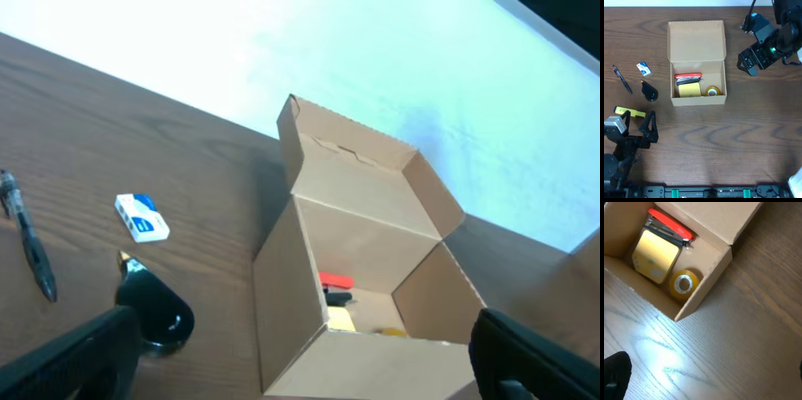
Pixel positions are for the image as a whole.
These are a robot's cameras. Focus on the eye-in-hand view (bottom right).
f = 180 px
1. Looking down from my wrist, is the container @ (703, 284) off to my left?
yes
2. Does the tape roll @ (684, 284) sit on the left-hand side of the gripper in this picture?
yes
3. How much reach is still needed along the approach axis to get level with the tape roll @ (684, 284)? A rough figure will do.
roughly 253 millimeters
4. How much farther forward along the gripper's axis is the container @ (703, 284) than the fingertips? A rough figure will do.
roughly 170 millimeters
